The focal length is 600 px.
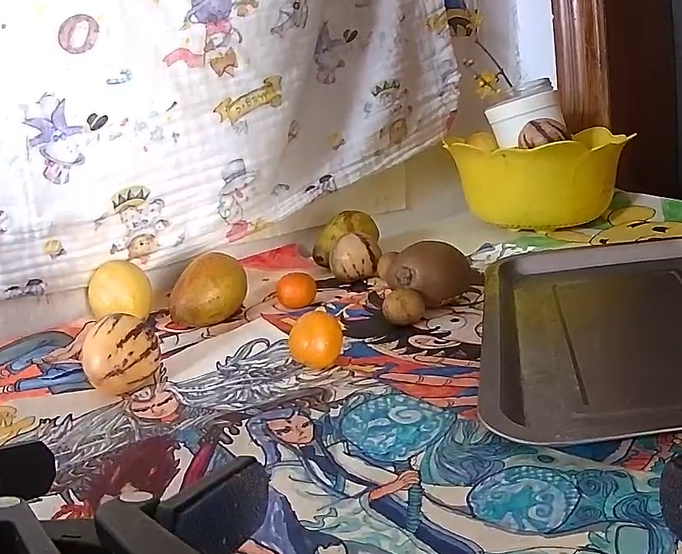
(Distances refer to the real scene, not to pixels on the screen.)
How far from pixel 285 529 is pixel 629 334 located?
0.801 feet

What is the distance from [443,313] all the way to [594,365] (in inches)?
5.51

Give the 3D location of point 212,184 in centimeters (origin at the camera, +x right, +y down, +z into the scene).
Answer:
(-11.8, -8.4, 54.2)

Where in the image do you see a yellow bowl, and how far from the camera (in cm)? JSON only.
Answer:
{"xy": [538, 183], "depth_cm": 58.1}

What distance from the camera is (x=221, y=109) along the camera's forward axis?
52.5 cm

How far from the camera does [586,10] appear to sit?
67.5 cm

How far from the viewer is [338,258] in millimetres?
533

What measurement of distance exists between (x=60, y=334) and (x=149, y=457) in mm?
268

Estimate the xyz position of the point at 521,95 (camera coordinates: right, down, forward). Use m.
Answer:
(0.185, -0.196, 0.605)

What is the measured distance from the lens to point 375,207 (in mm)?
694

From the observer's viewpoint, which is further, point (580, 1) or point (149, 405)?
point (580, 1)

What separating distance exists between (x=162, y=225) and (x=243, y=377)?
0.215m

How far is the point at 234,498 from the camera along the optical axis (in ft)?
0.364

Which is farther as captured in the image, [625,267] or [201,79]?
[201,79]

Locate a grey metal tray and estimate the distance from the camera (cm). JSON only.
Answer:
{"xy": [660, 341], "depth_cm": 32.7}

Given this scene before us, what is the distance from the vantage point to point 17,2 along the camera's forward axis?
409 millimetres

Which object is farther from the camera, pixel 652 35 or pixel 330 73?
pixel 652 35

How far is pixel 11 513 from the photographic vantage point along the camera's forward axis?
81mm

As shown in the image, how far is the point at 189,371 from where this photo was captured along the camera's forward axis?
15.28 inches
